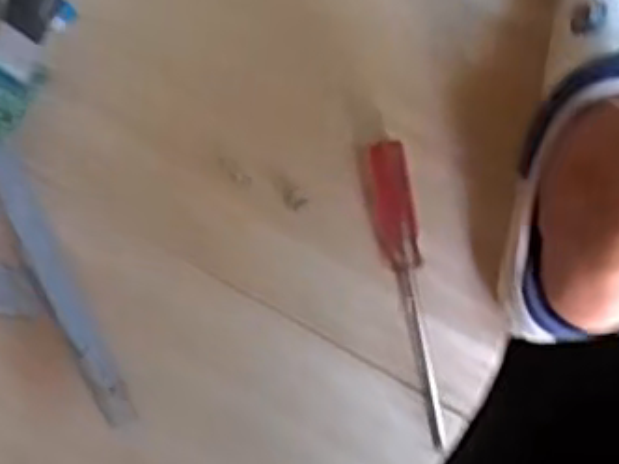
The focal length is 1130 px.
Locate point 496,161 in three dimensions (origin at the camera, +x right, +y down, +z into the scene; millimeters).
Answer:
(115, -43, 702)

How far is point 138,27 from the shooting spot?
0.71m

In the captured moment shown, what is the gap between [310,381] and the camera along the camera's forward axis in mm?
672

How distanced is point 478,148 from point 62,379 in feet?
0.95

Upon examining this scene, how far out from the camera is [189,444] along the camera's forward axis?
2.147 feet

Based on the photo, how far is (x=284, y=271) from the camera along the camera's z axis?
0.68 meters

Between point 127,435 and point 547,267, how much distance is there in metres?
0.26

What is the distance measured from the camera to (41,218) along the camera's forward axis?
26.27 inches

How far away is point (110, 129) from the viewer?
0.69 metres

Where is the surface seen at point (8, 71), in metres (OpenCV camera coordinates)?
(-0.177, -0.094, 0.660)

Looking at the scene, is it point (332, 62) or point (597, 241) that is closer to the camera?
point (597, 241)

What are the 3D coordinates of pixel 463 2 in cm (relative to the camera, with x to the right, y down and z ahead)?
(9.4, -14.1, 70.9)

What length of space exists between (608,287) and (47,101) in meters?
0.34

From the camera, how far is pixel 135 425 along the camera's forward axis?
653 mm

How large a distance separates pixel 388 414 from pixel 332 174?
0.494 ft

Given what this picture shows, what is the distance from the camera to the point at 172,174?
27.00 inches

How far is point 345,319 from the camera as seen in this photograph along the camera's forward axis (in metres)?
0.68

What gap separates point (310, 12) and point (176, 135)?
0.371ft

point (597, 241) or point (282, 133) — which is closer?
point (597, 241)

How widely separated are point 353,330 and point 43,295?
0.19 m
